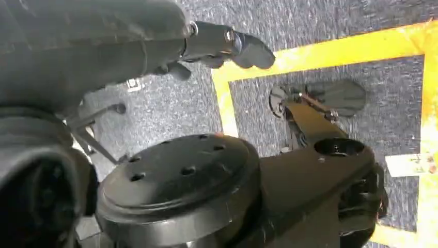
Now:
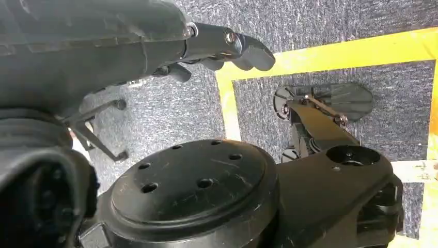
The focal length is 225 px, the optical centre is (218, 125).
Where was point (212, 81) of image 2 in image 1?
[209, 83]
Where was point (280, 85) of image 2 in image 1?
[275, 84]
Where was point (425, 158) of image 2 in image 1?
[419, 151]
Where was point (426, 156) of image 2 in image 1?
[420, 149]
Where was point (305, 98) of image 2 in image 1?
[299, 96]
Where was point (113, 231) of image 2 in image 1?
[104, 217]
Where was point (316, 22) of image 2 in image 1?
[307, 21]
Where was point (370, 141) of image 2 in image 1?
[365, 136]
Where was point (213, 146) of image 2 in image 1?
[200, 139]
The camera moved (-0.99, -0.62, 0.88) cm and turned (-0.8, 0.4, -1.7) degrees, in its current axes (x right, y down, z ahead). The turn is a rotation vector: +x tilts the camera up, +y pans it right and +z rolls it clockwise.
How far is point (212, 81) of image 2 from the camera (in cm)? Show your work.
Same point in image 1: (209, 83)
Lens distortion: small
Corrected for the turn = (209, 83) rotated by (0.8, -0.4, 1.7) degrees = (209, 79)
Shift in x = 209 - 212 = -3 px, too small to triangulate
Depth ≈ 55.2 cm
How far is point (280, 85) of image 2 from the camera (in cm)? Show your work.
Same point in image 1: (275, 84)
Lens distortion: small
Corrected for the turn = (275, 84) rotated by (0.8, -0.4, 1.7) degrees = (275, 83)
Shift in x = 275 - 280 = -5 px, too small to triangulate
Depth ≈ 48.0 cm
